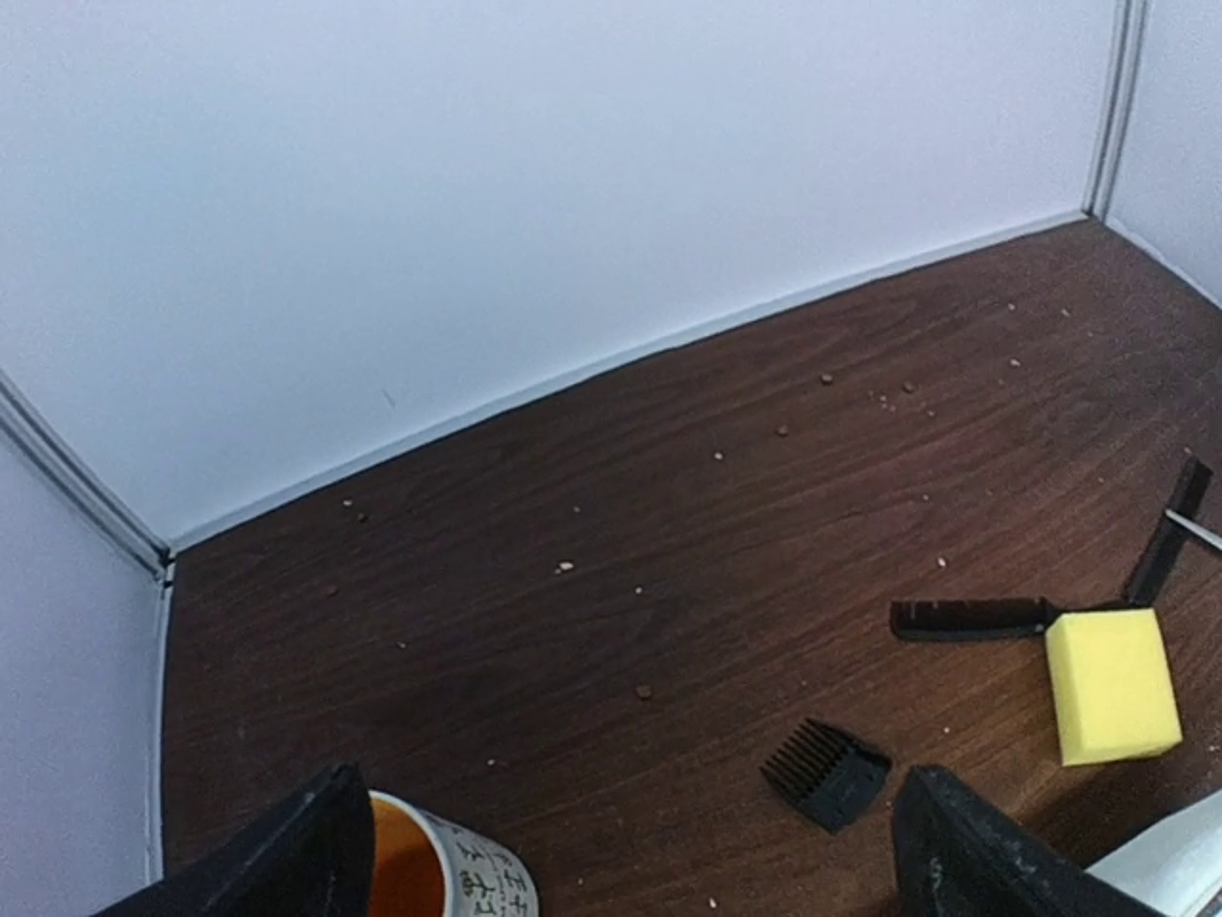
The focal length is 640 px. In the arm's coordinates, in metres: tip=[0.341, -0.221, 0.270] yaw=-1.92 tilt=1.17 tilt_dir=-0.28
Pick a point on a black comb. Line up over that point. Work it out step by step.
Black comb: pixel (825, 772)
Where the gripper would land: (712, 911)
Offset right in the image ≈ 0.065 m
Offset up in the image ≈ 0.070 m
Image right, in the arm's axes = (cos(yaw), sin(yaw)) = (cos(-1.92), sin(-1.92)) = (-0.342, -0.940)
Image up, in the arm's axes = (-sin(yaw), cos(yaw)) = (0.940, -0.342)
Move = offset right * image right + offset up * image up = 0.065 * (-0.342, -0.940) + 0.070 * (0.940, -0.342) = (0.044, -0.085) m
New position = tip + move = (0.341, -0.221) + (0.044, -0.085) = (0.385, -0.306) m
Distance to move = sqrt(0.044^2 + (-0.085)^2) = 0.096 m
Lined up before the move (within 0.02 m)? 0.096 >= 0.02, so no
